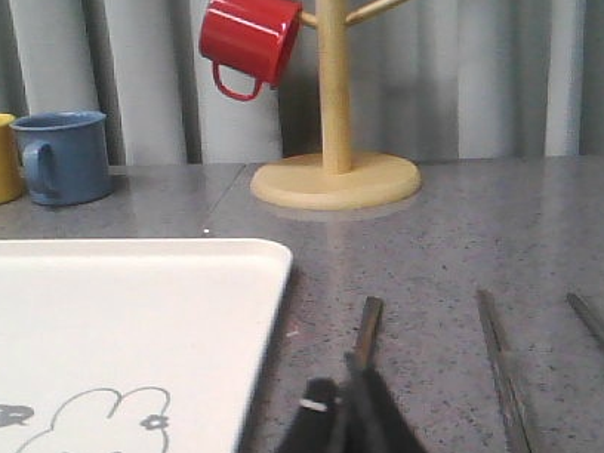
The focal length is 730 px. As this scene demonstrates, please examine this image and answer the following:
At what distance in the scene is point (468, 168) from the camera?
2.206 ft

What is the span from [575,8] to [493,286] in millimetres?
340

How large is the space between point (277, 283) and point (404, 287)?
2.99 inches

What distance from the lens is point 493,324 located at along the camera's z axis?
1.229ft

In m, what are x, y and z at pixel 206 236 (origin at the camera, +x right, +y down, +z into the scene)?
(-0.069, 0.007, 0.530)

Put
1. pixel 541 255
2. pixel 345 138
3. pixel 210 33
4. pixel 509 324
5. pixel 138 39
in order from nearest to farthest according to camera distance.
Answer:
pixel 509 324 < pixel 541 255 < pixel 210 33 < pixel 345 138 < pixel 138 39

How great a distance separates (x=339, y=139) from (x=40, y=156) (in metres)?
0.241

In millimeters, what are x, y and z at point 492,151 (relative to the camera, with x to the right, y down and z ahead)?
(182, -72, 691)

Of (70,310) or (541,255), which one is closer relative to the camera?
(70,310)

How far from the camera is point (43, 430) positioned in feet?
1.015

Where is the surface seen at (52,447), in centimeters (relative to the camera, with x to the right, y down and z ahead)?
(-10.0, 8.9, 29.8)

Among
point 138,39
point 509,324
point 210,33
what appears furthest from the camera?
point 138,39

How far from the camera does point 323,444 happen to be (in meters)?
0.090

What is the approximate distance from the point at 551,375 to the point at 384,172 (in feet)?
1.051

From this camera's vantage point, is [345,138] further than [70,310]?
Yes

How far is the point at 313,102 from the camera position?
28.19 inches

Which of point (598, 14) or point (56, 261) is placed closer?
point (56, 261)

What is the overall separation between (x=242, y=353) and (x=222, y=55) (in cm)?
30.3

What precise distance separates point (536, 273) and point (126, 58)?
0.455m

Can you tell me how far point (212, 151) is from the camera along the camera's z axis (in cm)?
73.7

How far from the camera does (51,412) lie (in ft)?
1.053

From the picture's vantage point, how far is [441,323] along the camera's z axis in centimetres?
38.1

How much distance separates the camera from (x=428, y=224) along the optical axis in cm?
53.1
